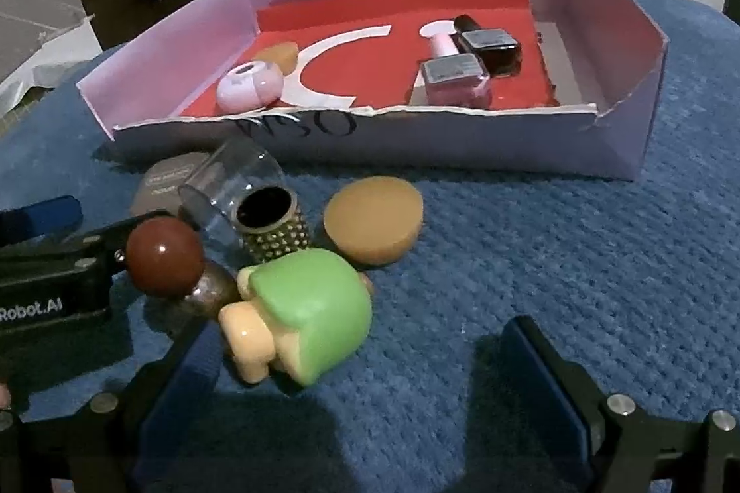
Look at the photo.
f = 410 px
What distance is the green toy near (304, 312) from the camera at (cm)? About 11.0 centimeters.
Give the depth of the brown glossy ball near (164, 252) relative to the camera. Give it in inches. About 4.4 inches.
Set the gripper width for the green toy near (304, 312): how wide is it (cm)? Around 4.4 centimeters across.
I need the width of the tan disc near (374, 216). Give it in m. Approximately 0.036 meters.
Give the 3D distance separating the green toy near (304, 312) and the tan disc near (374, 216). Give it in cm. About 5.1 centimeters apart.
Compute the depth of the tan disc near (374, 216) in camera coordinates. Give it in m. The tan disc near (374, 216) sits about 0.148 meters away.
